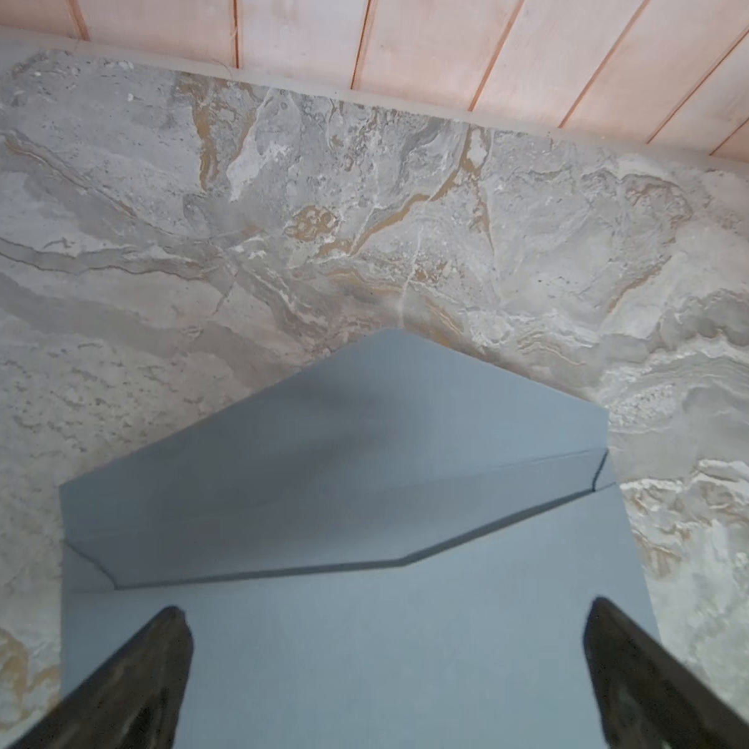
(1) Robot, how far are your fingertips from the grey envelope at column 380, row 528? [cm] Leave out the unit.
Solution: 6.5
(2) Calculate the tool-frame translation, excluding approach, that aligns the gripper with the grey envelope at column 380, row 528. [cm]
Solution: left by 0.3 and down by 3.1
